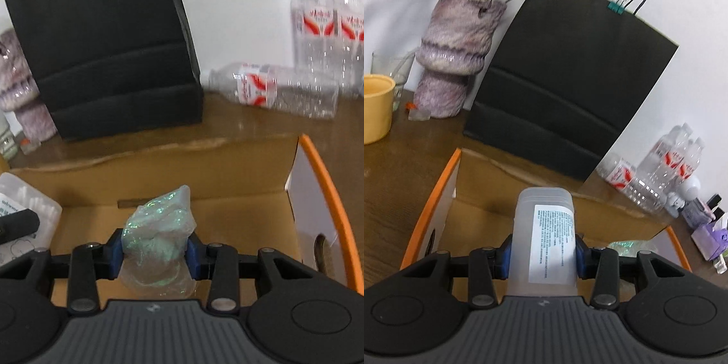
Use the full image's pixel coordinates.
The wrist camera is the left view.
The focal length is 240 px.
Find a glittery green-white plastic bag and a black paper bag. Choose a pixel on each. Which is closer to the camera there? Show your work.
Glittery green-white plastic bag: at (159, 235), depth ≈ 12.1 cm
Black paper bag: at (106, 42), depth ≈ 28.5 cm
Compare the depths: 12.1 < 28.5
Closer to the camera: glittery green-white plastic bag
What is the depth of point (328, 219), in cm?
12.7
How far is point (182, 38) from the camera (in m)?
0.260
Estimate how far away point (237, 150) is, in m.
0.190
